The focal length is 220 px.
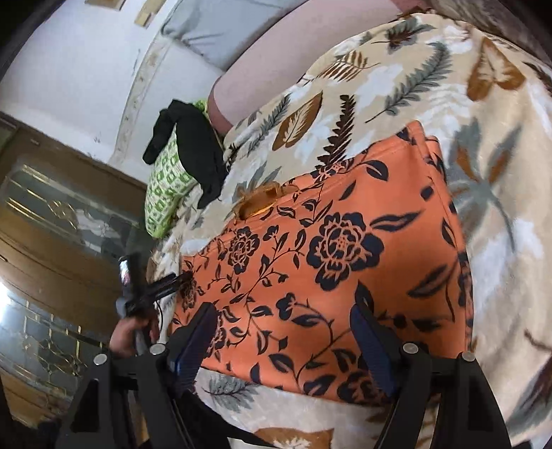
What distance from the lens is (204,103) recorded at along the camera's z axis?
2.487ft

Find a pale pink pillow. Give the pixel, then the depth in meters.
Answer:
(278,59), 0.468 meters

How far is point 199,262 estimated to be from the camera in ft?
1.37

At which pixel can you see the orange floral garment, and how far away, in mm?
[330,265], 183 mm

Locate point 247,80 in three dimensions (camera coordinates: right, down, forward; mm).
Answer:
(-84, -428, 538)

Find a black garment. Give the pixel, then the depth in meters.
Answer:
[194,151], 0.628 meters

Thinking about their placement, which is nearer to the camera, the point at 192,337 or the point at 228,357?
the point at 192,337

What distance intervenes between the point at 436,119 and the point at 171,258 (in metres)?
0.81

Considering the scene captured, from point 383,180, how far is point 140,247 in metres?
1.39

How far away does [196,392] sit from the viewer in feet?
0.95

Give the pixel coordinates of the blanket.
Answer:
[490, 173]

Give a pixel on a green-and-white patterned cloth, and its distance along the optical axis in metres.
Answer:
[163, 187], 0.700 metres

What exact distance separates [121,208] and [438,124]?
150.4cm

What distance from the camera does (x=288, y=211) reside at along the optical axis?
27.0 cm

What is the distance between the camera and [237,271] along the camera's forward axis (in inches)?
11.72

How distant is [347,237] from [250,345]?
0.15m

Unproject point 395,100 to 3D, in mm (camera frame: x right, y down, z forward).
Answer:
(165, -179, 237)

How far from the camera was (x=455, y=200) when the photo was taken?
13.7 cm

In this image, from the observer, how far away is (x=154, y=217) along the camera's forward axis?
0.78m

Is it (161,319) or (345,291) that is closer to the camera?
(345,291)

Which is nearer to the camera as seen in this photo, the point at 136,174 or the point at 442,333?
the point at 442,333

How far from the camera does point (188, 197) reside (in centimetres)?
74.5
